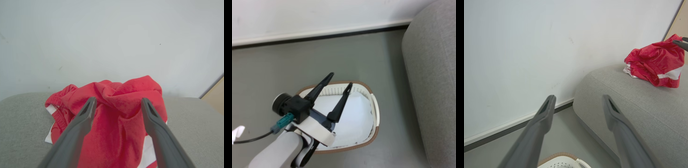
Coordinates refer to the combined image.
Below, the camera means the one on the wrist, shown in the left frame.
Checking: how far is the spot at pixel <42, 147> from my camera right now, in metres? That's 0.209 metres.
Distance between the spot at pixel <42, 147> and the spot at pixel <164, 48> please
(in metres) I'd say 0.508 metres.
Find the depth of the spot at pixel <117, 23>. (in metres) Roughly 0.369 metres from the viewpoint.
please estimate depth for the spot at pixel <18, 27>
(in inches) The camera is 12.3 inches from the spot at pixel <18, 27>.
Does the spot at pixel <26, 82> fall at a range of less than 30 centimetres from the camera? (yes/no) no
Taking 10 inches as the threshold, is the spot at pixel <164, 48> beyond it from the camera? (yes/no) yes
